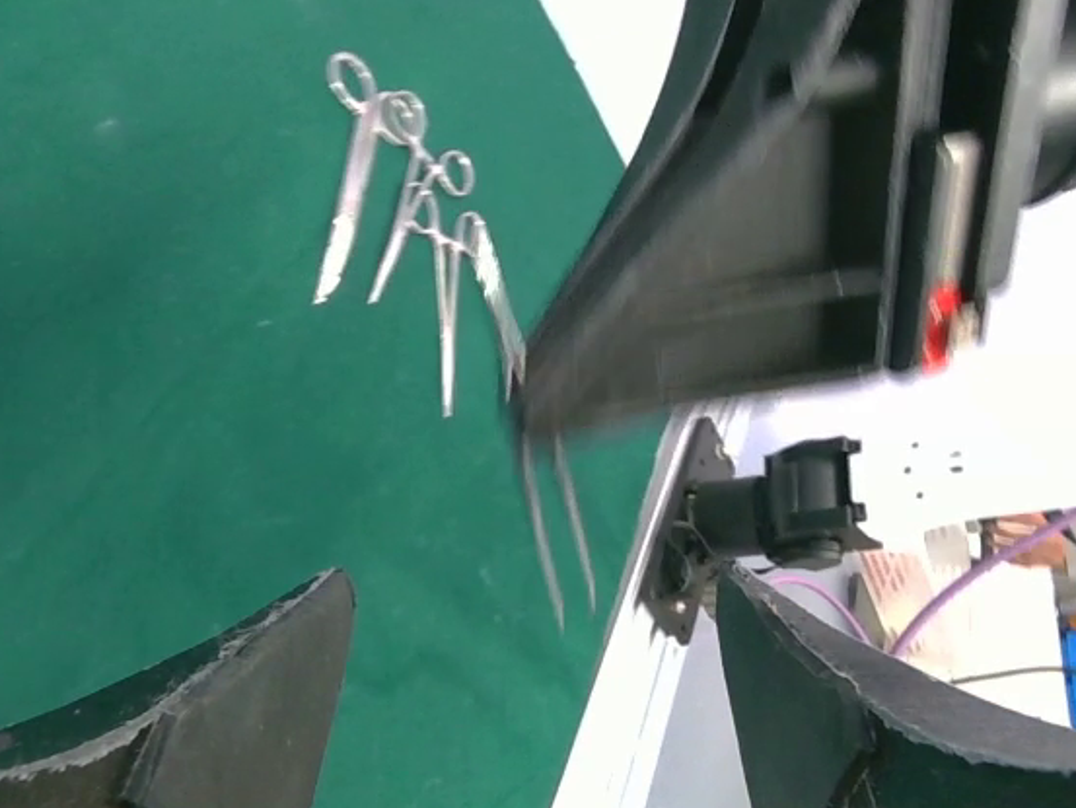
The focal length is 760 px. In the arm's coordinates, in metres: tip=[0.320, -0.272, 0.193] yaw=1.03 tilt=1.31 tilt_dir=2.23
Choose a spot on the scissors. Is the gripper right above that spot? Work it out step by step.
Scissors: pixel (450, 170)
Spot straight below the gripper: (111, 610)
Error right in the picture ≈ 0.143 m
Error up in the picture ≈ 0.256 m
Picture right, in the arm's axes = (cos(yaw), sin(yaw)) = (cos(1.03), sin(1.03)) = (0.515, 0.857)
Picture up, in the arm's axes = (-sin(yaw), cos(yaw)) = (-0.857, 0.515)
Move = error right · picture right + error up · picture up = 0.143 · (0.515, 0.857) + 0.256 · (-0.857, 0.515) = (-0.146, 0.254) m
Goal = tip + move = (0.320, -0.272) + (-0.146, 0.254) = (0.174, -0.018) m
Length of the move = √((-0.146)² + 0.254²) = 0.293 m
Lined up (within 0.02 m)? 0.293 ≥ 0.02, so no
